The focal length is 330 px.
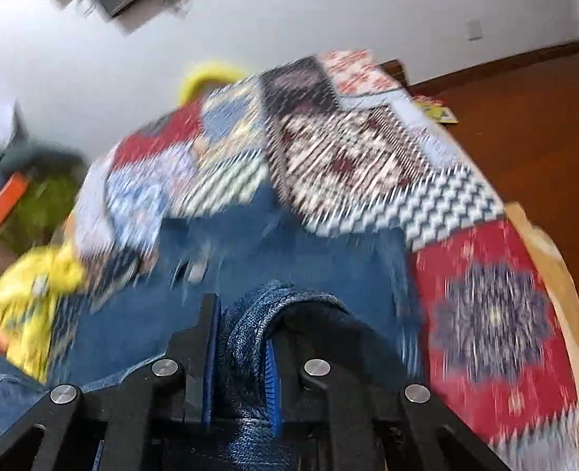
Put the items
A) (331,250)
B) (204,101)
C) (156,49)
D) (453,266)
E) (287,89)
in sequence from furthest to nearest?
(156,49), (204,101), (287,89), (331,250), (453,266)

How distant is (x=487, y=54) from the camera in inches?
47.04

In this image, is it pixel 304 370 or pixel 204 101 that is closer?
pixel 304 370

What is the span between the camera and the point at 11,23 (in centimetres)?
85.4

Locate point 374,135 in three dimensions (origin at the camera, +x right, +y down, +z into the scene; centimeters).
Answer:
(14.4, -16.1, 50.8)

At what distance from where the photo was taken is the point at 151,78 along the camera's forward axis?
123.0cm

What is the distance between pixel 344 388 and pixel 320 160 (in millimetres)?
456

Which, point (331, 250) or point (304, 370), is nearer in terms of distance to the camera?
point (304, 370)

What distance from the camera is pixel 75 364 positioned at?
36.2 cm

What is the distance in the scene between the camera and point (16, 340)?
51.2 centimetres

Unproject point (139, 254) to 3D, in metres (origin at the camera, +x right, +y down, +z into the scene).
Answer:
(-0.290, 0.038, 0.590)

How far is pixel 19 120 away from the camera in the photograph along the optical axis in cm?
124.1

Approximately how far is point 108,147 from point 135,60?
515 millimetres

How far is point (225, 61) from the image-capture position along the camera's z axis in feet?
4.01

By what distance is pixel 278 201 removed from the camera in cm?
41.3

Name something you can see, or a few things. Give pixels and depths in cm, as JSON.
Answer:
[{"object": "bed", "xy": [504, 314], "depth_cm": 23.1}]

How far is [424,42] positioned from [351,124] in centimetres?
105.4

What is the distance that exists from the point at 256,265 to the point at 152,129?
55.1 centimetres
